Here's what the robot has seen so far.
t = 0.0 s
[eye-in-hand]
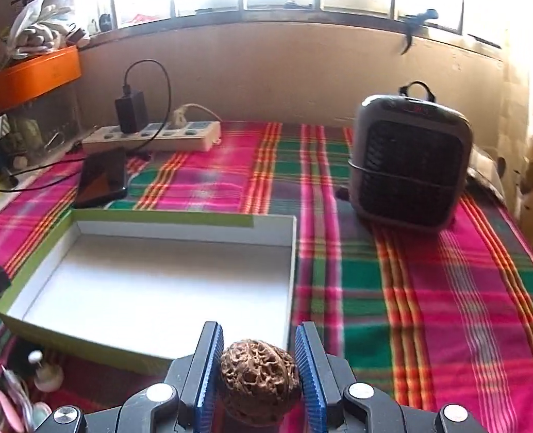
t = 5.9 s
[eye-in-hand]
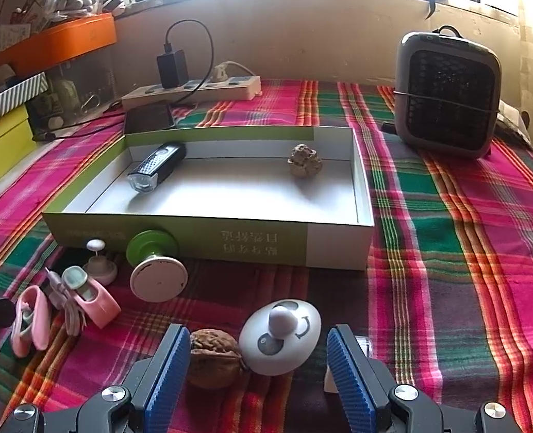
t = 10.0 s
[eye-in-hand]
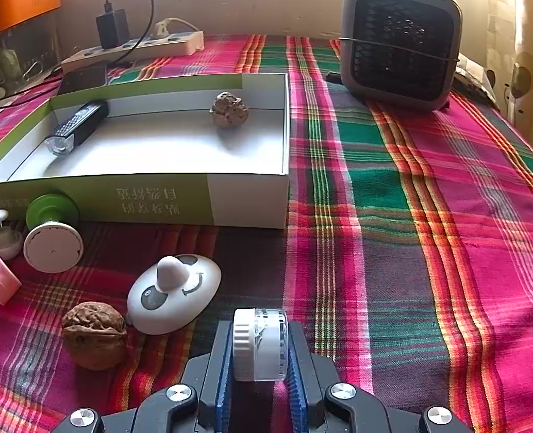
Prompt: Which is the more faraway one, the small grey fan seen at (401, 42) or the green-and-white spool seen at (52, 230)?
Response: the small grey fan

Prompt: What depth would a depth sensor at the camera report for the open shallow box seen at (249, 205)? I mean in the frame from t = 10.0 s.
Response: around 0.158 metres

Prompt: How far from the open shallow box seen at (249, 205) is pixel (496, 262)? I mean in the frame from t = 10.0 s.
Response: around 0.149 metres

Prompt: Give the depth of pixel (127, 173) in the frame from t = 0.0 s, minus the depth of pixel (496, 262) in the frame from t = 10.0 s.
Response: 0.282 metres

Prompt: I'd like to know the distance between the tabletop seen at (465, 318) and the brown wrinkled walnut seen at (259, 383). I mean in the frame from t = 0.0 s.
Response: around 0.218 metres

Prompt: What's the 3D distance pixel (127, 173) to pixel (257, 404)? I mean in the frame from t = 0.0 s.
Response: around 0.422 metres

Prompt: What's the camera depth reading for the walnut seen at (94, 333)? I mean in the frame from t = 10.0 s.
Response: around 0.101 metres

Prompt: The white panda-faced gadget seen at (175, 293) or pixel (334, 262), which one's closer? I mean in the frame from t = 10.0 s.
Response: the white panda-faced gadget seen at (175, 293)

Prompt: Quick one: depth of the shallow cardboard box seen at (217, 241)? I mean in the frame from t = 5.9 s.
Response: around 0.191 metres

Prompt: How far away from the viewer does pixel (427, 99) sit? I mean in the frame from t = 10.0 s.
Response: around 0.270 metres

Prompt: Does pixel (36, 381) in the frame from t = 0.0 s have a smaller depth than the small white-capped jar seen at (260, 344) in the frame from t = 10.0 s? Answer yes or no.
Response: no

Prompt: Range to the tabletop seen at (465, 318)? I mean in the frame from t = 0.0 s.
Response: around 0.219 metres

